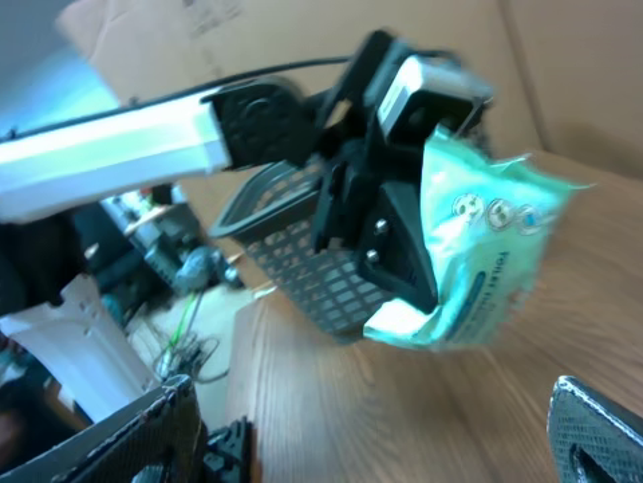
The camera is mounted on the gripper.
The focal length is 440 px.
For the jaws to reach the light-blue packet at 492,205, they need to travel 4.9 centimeters to the right, 1.0 centimeters up and 9.6 centimeters forward.
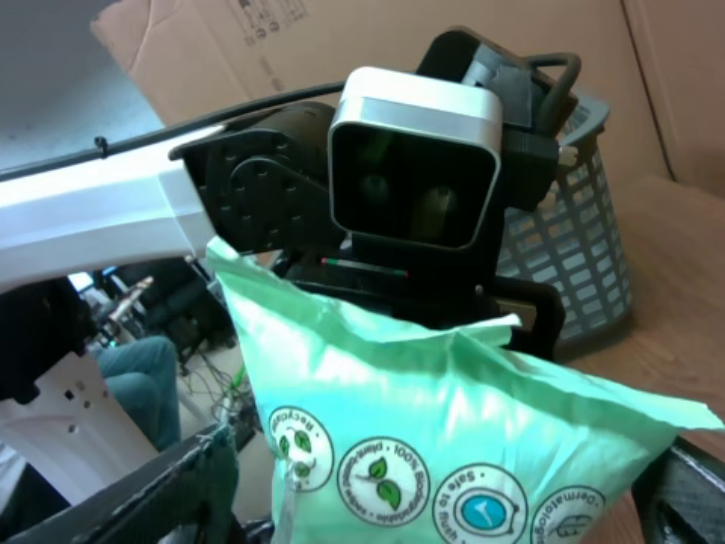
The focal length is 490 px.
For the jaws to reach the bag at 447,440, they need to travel 0.3 centimeters to the right, 1.9 centimeters up and 1.7 centimeters back.
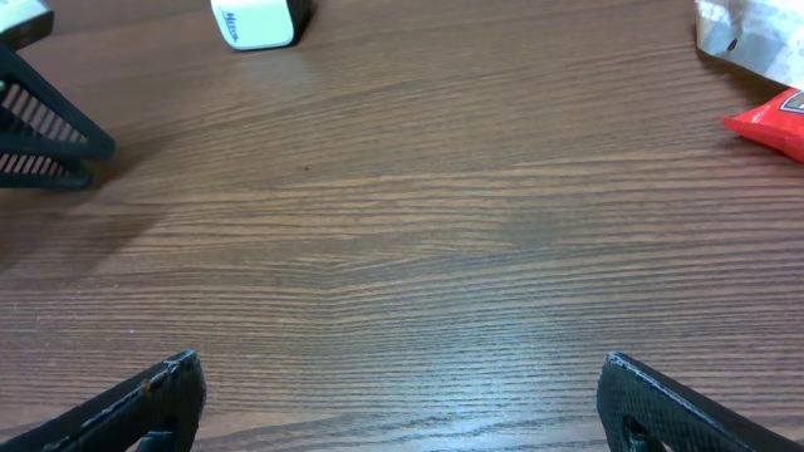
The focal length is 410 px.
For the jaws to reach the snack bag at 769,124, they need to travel 21.2 centimeters to the right, 2.7 centimeters up and 16.4 centimeters forward.
